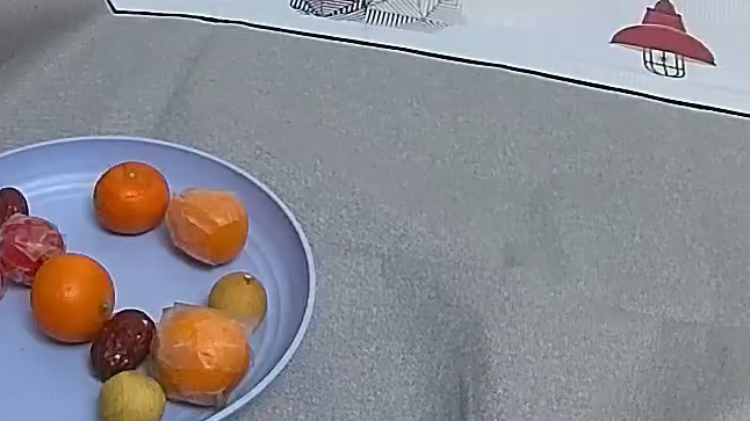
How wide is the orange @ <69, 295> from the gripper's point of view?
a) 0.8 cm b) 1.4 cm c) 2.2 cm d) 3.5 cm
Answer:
d
